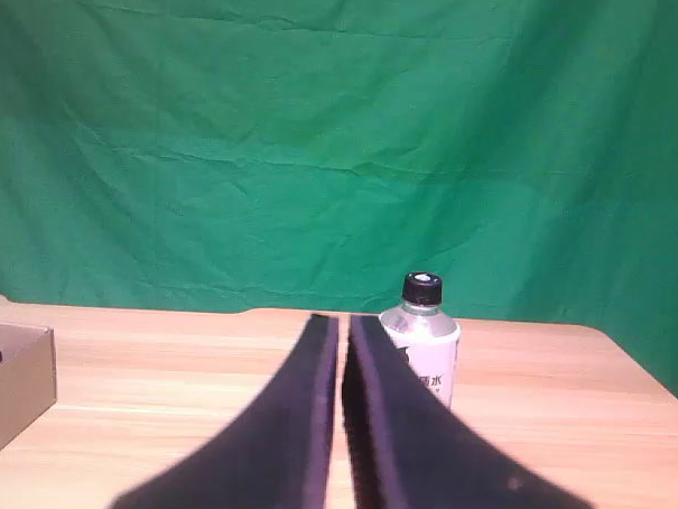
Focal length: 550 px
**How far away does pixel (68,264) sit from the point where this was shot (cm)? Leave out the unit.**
108.9

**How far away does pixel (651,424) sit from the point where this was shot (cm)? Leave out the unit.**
60.1

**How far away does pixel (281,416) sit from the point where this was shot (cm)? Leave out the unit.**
7.9

